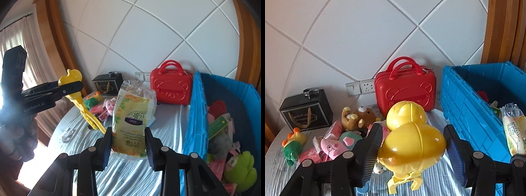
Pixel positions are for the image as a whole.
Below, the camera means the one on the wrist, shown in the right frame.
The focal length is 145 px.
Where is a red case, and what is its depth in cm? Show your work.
Position in the image: (405, 90)
Endpoints: (374, 89), (436, 81)
Span in the image = √((436 - 374)² + (89 - 81)²) = 63 px
Physical span ≈ 28.6 cm
Depth = focal length · physical span / span in the image = 145 · 28.6 / 63 = 65.8 cm
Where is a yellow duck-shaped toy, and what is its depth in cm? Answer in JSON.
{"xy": [412, 147], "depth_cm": 9.0}
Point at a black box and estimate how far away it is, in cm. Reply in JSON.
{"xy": [306, 112], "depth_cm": 56.4}
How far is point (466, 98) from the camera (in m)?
0.456
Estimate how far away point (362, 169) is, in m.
0.069
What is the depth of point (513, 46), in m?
0.695
